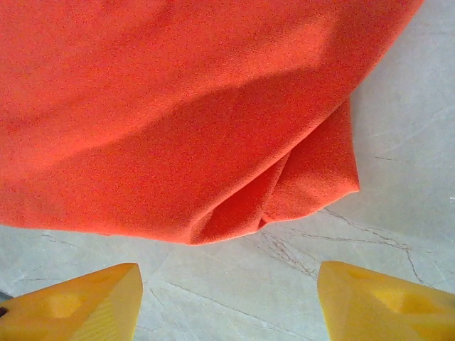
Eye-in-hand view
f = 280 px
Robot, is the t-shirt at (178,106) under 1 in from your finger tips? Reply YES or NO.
NO

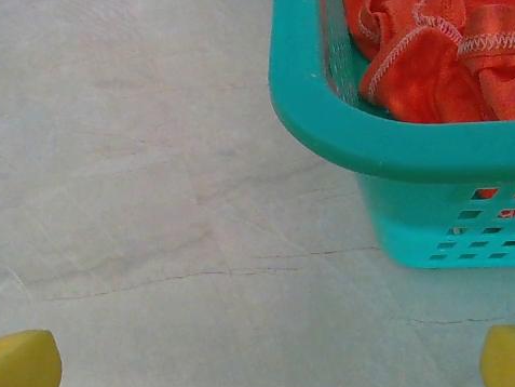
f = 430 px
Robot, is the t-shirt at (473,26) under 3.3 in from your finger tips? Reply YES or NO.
NO

